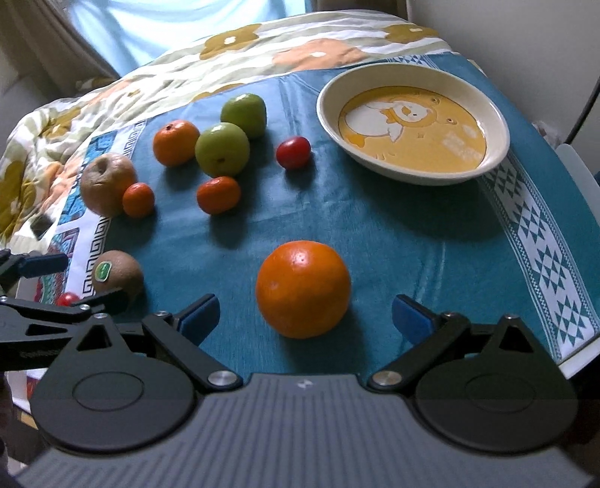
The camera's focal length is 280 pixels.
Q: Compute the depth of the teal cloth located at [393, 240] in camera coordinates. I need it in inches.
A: approximately 8.1 inches
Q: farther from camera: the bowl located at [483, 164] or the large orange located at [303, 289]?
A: the bowl
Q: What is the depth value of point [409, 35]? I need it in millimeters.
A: approximately 764 millimeters
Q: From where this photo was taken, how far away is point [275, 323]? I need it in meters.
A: approximately 0.157 meters
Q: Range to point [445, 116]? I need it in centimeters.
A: approximately 26.7 centimeters
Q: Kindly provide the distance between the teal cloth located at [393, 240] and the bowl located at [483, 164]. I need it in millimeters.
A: approximately 112 millimeters
